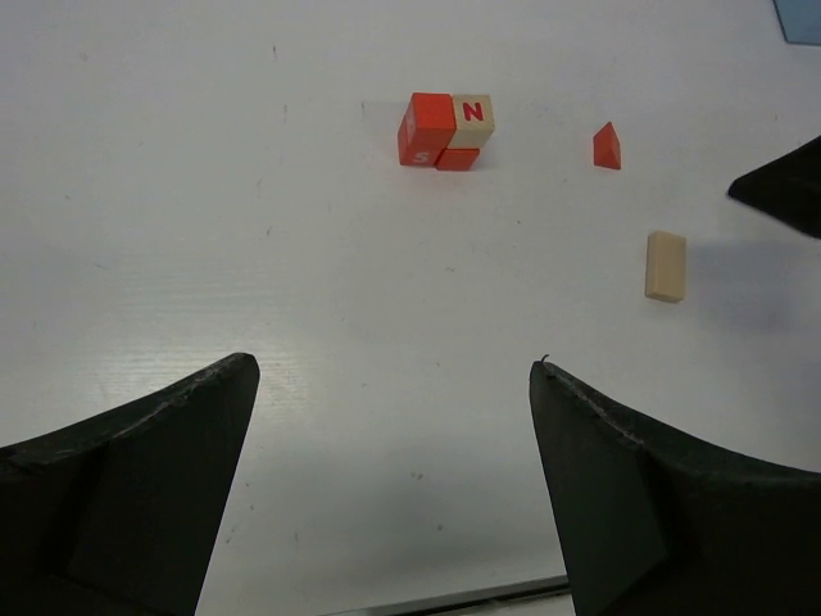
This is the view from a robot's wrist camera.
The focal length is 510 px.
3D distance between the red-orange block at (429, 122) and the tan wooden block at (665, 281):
246 millimetres.
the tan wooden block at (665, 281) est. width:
35 millimetres.
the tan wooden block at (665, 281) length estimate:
63 millimetres.
